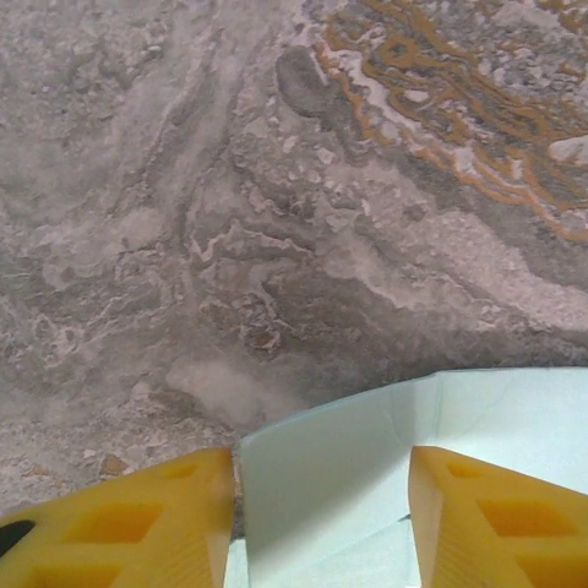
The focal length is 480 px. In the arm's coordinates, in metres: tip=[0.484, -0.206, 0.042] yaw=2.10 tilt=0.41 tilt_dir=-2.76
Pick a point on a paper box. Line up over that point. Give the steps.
Paper box: pixel (320, 453)
Where the gripper would land: (318, 466)
Gap right in the image ≈ 0.000 m
Gap up in the image ≈ 0.002 m
Image right, in the arm's axes = (cos(yaw), sin(yaw)) = (cos(2.10), sin(2.10)) = (-0.505, 0.863)
Image up, in the arm's axes = (-sin(yaw), cos(yaw)) = (-0.863, -0.505)
Move = gap right × image right + gap up × image up = 0.000 × (-0.505, 0.863) + 0.002 × (-0.863, -0.505) = (-0.002, -0.001) m
Goal = tip + move = (0.484, -0.206) + (-0.002, -0.001) = (0.482, -0.207) m
Distance to move = √((-0.002)² + (-0.001)²) = 0.002 m
Lined up already (within 0.02 m)? 0.002 < 0.02, so yes
